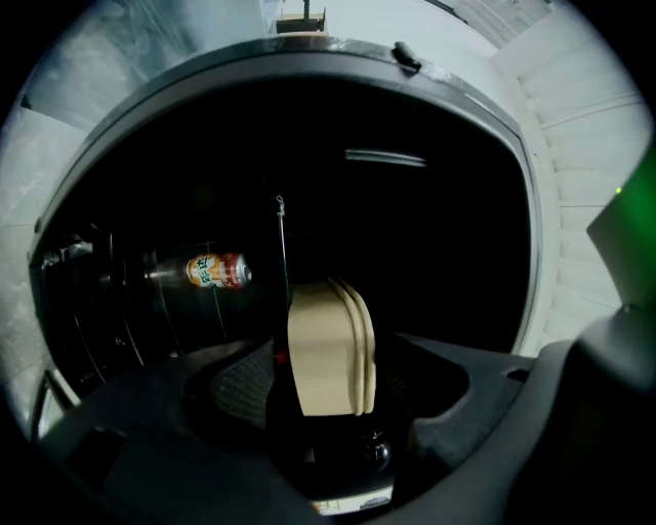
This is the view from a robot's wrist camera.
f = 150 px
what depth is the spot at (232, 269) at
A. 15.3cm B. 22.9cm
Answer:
B. 22.9cm
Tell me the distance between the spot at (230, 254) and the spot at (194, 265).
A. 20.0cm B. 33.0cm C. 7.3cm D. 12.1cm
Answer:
C. 7.3cm
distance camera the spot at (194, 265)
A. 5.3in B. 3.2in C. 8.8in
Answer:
C. 8.8in
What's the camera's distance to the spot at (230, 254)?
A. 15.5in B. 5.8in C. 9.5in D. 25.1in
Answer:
C. 9.5in
